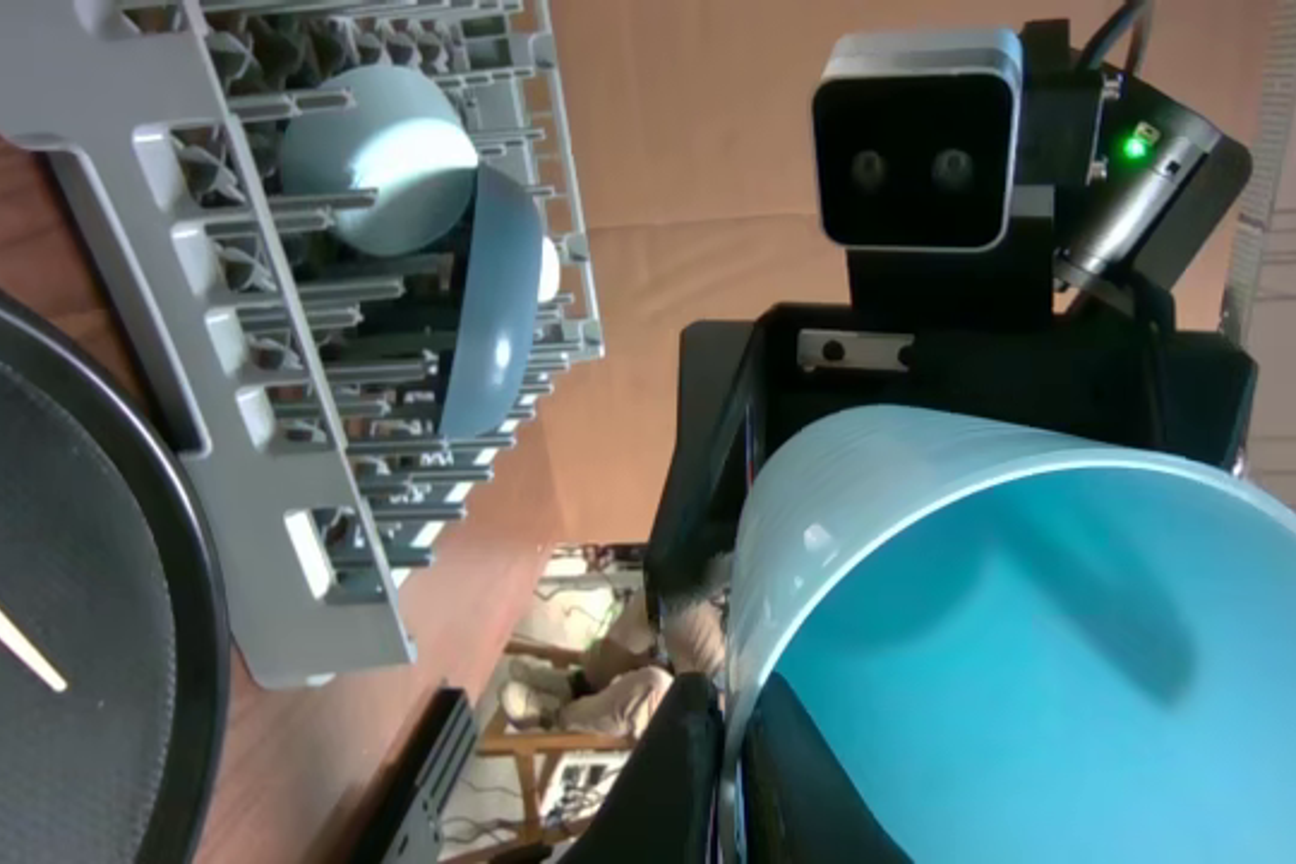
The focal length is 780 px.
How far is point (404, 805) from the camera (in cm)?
58.4
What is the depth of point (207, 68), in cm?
30.8
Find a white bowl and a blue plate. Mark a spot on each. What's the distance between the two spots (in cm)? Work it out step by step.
White bowl: at (378, 154), depth ~ 44.6 cm
Blue plate: at (498, 298), depth ~ 48.2 cm
Gap across the image ~ 9.7 cm
Depth gap = 48.2 - 44.6 = 3.6 cm
Total distance = sqrt(gap across the image**2 + depth gap**2) = sqrt(9.7**2 + 3.6**2) = 10.3 cm
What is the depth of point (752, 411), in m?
0.195
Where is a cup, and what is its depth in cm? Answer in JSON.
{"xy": [1086, 649], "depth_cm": 12.8}
